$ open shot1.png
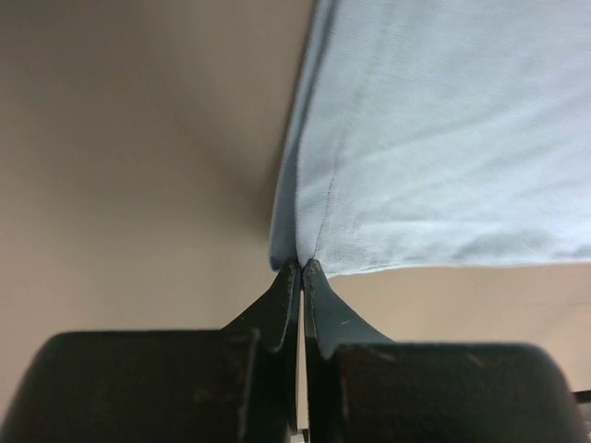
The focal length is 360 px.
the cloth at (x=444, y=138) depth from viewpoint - 142 mm
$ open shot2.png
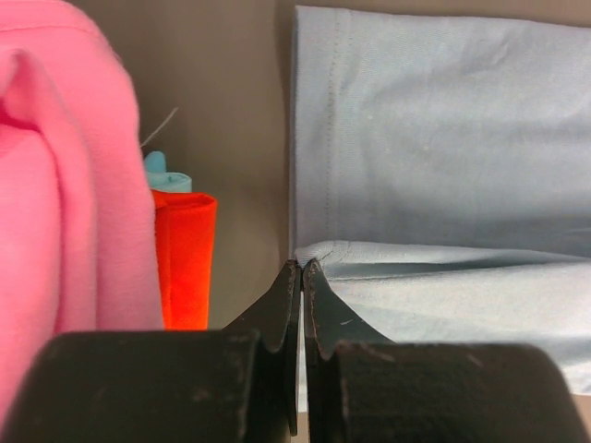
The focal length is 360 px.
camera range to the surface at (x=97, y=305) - 104 mm
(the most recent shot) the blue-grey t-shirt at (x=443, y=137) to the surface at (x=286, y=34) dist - 91 mm
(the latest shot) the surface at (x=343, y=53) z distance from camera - 160 mm
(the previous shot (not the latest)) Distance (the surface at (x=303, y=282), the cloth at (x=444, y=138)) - 81 mm
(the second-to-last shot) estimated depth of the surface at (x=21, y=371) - 198 mm
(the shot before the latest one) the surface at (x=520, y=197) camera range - 174 mm
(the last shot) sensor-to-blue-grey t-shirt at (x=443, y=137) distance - 182 mm
